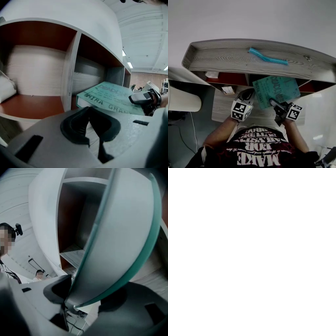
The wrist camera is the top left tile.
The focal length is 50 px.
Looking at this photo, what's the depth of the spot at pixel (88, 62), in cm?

25.7 centimetres

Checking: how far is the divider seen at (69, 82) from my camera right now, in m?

0.099 metres

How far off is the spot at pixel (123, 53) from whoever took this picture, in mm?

1491 millimetres

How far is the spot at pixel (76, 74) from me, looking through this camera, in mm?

236 millimetres

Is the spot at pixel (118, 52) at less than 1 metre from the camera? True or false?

true

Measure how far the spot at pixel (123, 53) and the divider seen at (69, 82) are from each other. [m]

2.510 metres

